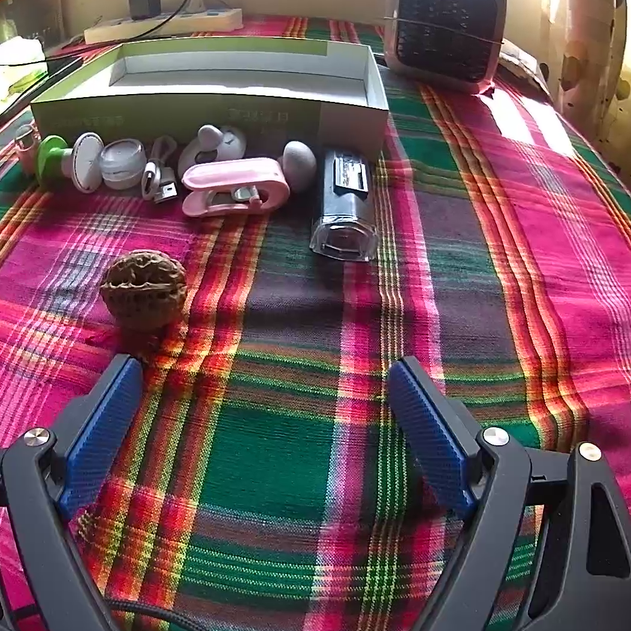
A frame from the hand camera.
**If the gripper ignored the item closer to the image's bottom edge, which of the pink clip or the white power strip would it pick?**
The white power strip.

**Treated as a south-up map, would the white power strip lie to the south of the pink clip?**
Yes.

